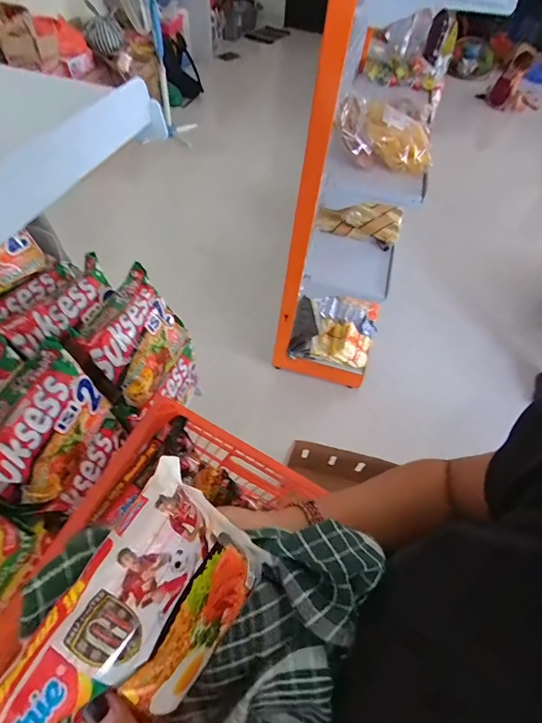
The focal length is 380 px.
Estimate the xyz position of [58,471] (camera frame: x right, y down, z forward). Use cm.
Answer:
(-21.3, 11.0, 38.4)

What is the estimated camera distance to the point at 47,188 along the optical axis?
23.5 centimetres

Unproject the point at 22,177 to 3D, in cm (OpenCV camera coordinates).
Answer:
(-14.3, -10.6, 22.1)

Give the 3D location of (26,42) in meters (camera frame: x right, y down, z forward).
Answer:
(-1.171, -1.528, 1.837)

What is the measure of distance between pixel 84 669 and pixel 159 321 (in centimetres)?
37.2

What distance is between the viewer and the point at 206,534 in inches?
7.54

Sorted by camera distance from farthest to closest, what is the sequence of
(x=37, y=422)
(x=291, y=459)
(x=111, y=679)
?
1. (x=291, y=459)
2. (x=37, y=422)
3. (x=111, y=679)

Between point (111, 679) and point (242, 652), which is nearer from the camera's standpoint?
point (111, 679)

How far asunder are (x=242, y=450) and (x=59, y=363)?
0.207 meters

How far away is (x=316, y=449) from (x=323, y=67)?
3.439ft

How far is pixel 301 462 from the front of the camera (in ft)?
4.425

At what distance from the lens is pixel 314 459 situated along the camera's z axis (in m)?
1.325

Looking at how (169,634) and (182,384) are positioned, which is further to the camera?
(182,384)

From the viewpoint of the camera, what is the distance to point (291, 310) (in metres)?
1.449

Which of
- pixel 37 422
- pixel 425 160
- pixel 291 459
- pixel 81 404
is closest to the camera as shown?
pixel 37 422

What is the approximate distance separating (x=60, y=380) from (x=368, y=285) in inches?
54.23

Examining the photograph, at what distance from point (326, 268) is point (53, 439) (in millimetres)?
1376

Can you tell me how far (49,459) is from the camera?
374mm

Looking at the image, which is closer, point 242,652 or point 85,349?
point 242,652

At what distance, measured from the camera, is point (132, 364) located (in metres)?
0.436

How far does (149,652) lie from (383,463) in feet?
4.025

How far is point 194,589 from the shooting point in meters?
0.180

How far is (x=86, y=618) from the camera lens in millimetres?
154
